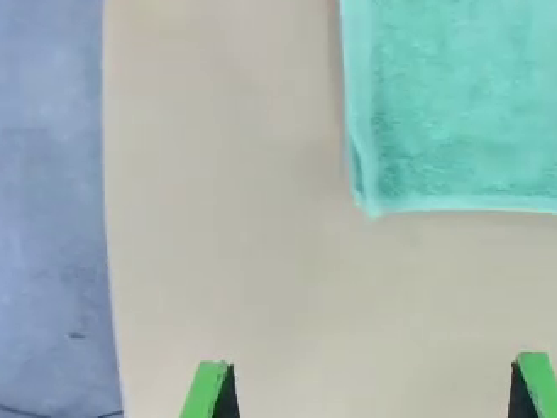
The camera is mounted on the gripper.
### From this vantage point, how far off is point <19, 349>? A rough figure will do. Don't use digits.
One thousand six hundred thirty-eight millimetres.

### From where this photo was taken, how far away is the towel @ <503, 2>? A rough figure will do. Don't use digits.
Two hundred eighty-seven millimetres.

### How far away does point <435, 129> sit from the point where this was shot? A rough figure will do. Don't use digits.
Three hundred eleven millimetres.

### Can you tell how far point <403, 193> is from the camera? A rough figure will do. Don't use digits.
Three hundred twenty-three millimetres.

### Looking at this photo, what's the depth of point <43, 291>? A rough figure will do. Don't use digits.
One thousand five hundred sixty millimetres.

